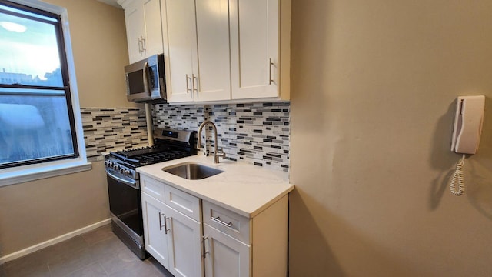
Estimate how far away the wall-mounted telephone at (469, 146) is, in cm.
72.0
